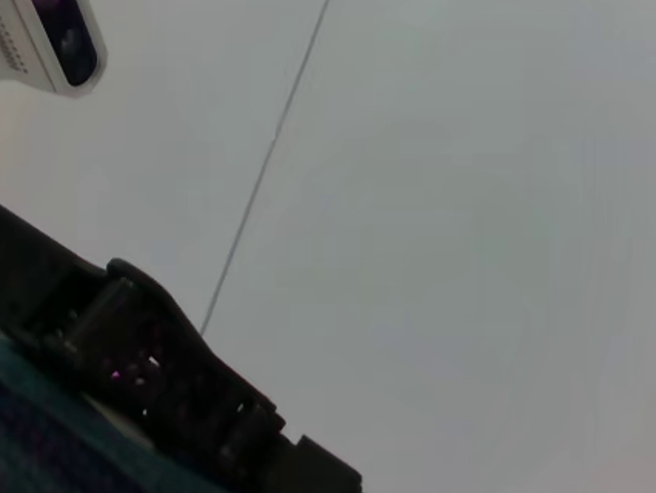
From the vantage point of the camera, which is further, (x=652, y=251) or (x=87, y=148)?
(x=87, y=148)

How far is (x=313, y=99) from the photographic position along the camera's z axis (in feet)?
1.92

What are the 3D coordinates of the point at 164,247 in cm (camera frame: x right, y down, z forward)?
(-11.2, 0.0, 64.7)

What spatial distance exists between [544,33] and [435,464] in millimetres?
229

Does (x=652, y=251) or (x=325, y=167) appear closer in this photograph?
(x=652, y=251)

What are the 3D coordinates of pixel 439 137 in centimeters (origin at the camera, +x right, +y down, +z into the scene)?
(6.2, -6.0, 51.0)

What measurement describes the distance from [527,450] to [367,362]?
107 mm

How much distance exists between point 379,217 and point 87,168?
29.9 centimetres

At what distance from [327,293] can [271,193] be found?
86mm

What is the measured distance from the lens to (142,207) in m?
0.67

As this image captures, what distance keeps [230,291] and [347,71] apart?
15.6 cm

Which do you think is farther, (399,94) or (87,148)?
(87,148)

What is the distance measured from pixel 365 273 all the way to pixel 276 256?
74 millimetres

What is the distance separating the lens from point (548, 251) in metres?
0.45

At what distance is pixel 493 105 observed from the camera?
1.609ft

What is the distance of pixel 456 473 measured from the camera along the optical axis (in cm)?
45.8

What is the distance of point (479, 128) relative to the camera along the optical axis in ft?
1.62

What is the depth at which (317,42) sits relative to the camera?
59.3 centimetres

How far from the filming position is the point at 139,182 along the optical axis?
68.1 centimetres

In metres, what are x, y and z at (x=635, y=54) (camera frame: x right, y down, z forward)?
(0.149, -0.093, 0.443)

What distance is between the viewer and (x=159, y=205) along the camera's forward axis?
66.0 cm
